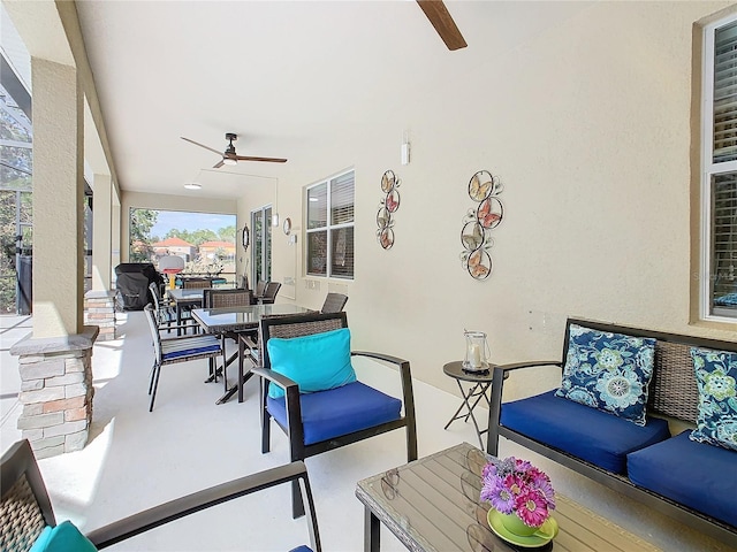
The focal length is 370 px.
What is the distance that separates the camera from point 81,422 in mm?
2441

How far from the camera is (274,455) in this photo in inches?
93.8

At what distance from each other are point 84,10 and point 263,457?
10.3 ft

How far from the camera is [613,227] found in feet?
7.40

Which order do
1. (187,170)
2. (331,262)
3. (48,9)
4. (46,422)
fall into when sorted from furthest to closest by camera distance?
(187,170) → (331,262) → (46,422) → (48,9)

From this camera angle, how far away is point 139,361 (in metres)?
4.45

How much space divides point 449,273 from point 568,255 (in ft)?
3.50

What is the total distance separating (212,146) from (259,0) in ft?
11.2

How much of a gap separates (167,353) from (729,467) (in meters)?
3.58

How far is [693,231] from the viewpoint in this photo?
1.96 meters

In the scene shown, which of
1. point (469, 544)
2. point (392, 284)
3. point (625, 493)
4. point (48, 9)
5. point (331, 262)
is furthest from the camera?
point (331, 262)

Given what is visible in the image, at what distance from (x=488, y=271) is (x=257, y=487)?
2383mm

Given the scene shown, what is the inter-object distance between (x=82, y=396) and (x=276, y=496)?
4.99 ft

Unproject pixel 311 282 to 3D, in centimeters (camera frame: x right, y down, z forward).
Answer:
(-93, 10, 598)

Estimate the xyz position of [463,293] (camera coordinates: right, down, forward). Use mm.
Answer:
(832, 156, 3223)

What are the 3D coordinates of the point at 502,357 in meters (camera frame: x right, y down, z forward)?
(1.05, 0.64, 2.89)

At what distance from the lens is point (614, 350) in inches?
81.5

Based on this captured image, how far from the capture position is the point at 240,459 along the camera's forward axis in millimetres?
2340

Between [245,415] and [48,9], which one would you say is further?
[245,415]

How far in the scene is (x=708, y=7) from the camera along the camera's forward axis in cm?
187

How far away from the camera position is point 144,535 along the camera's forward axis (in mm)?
1729

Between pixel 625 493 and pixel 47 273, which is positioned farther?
pixel 47 273

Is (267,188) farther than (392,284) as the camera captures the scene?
Yes
